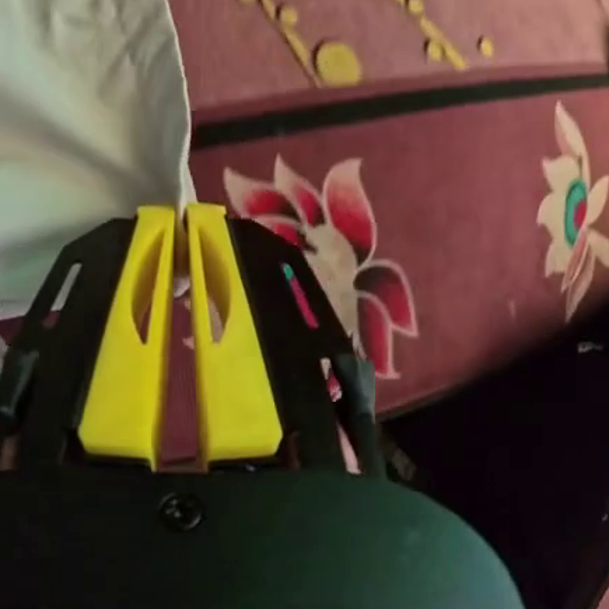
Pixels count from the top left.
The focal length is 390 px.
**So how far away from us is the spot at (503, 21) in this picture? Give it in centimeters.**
approximately 32.3 centimeters

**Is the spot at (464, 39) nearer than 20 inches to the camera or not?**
yes

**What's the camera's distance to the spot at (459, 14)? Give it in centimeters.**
approximately 30.7 centimeters

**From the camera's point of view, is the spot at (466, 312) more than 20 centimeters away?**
yes

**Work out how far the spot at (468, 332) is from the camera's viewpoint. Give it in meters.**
approximately 0.351 meters

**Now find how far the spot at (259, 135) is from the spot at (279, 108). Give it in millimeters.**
approximately 27 millimeters

